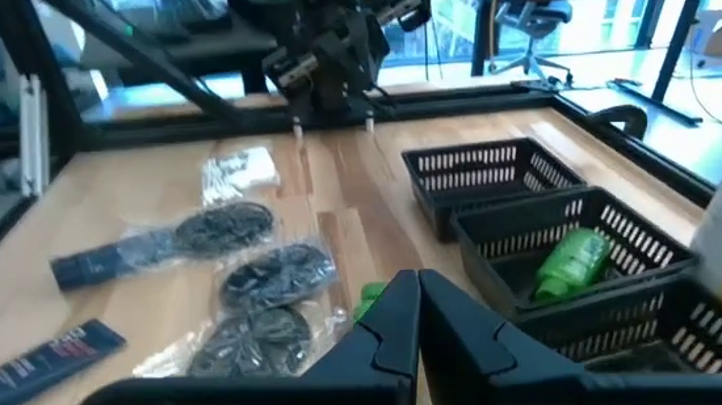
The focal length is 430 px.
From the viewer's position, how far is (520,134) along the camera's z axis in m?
0.611

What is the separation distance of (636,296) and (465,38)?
350.1 cm

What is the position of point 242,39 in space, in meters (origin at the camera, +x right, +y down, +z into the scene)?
(-0.239, -0.329, 0.882)

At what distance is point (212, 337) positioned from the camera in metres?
0.323

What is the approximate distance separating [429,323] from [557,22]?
3.481 m

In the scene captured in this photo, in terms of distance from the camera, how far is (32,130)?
1.765 ft

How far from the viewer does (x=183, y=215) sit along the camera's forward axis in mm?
468

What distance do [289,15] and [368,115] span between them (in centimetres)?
34.1

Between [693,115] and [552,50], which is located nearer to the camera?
[693,115]

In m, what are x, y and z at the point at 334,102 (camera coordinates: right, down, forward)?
(-0.039, -0.148, 0.642)

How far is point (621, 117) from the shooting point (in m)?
0.585

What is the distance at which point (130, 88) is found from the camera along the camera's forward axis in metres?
0.819

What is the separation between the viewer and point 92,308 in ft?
1.173

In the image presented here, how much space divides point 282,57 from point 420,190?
0.203 metres

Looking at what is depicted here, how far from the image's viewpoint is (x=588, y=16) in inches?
137.47

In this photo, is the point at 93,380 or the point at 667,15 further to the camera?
the point at 667,15

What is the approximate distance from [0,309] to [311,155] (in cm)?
35.1

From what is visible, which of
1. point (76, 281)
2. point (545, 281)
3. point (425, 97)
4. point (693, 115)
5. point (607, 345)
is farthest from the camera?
point (693, 115)

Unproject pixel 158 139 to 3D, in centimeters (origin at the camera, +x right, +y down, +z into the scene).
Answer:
(-28.8, -8.9, 62.3)

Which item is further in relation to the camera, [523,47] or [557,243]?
[523,47]

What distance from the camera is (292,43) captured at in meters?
0.454

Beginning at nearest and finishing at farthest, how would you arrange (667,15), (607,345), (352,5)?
(607,345) < (352,5) < (667,15)

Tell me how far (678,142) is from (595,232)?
2621 mm
